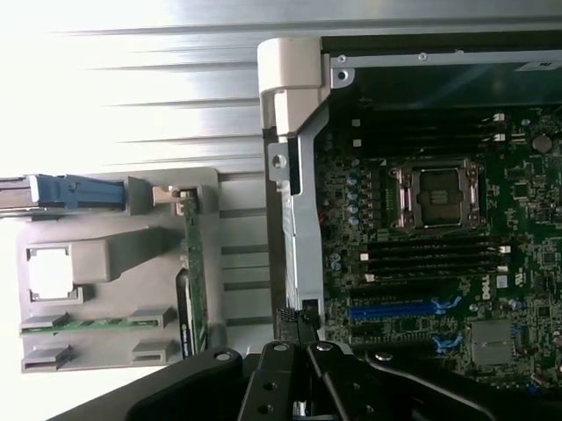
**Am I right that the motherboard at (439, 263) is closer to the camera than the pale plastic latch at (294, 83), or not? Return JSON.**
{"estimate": false}

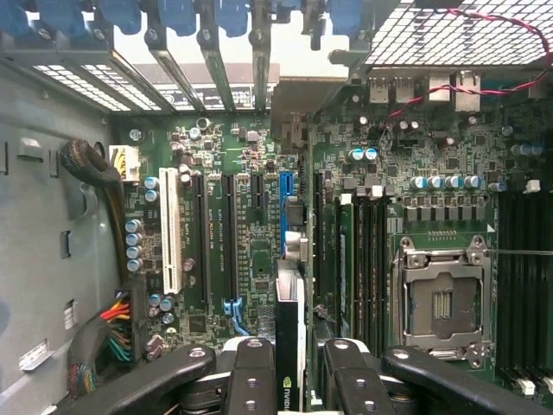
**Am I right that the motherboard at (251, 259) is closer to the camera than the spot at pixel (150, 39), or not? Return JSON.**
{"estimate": false}

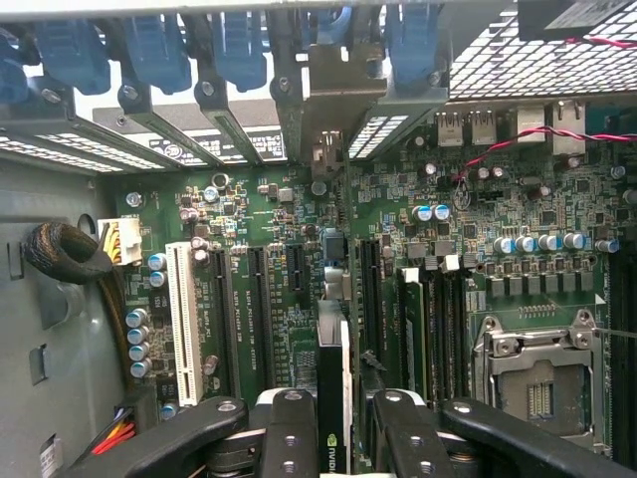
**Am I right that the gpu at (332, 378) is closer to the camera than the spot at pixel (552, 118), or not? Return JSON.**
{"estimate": true}

